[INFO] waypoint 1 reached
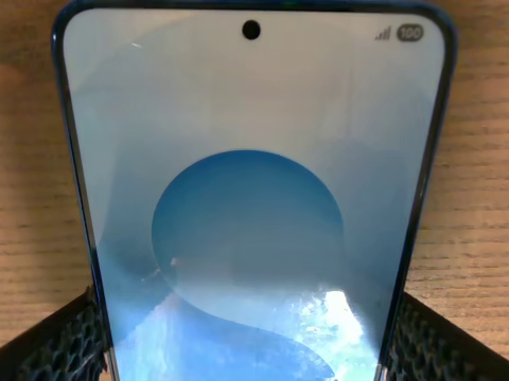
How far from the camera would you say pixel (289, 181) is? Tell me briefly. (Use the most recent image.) Its depth is about 0.073 m.
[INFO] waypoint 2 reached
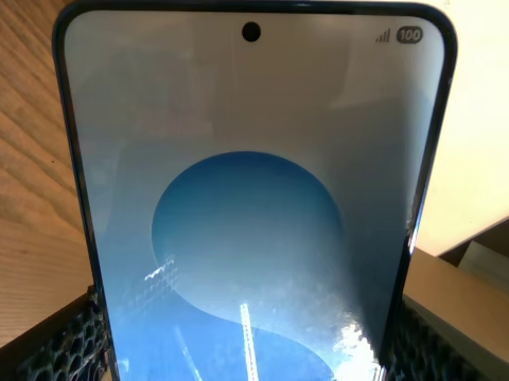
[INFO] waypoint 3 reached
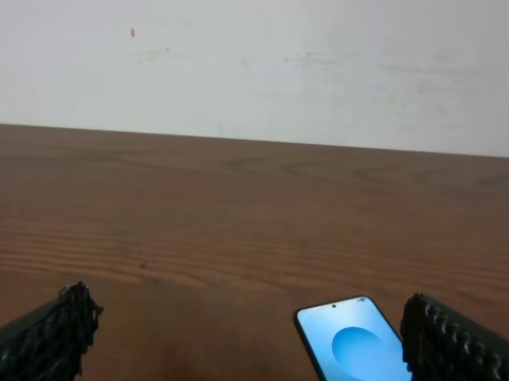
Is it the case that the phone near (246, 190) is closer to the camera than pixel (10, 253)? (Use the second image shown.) yes
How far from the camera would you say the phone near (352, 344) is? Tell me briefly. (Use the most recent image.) I'd say 0.269 m.
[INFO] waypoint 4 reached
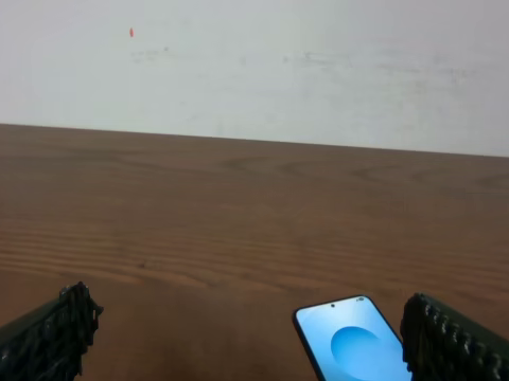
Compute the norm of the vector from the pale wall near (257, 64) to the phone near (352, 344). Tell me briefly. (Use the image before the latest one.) 0.436 m or so.
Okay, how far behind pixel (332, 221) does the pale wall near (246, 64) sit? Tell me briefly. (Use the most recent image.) 0.130 m more distance.
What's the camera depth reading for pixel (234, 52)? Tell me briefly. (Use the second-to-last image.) It's roughly 0.542 m from the lens.
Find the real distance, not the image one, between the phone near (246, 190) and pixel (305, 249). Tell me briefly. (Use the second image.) It's about 0.019 m.
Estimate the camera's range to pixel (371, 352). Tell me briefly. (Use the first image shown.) 0.090 m.
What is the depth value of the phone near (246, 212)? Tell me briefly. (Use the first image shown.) Looks like 0.076 m.
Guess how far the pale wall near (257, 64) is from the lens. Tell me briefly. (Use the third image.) Maybe 0.552 m.
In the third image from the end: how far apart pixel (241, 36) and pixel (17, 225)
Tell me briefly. Roughly 0.216 m.
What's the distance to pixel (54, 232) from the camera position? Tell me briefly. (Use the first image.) Close to 0.086 m.
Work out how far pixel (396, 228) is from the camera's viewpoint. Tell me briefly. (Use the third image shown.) I'd say 0.421 m.
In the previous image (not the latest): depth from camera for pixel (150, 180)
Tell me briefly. 0.475 m or so.
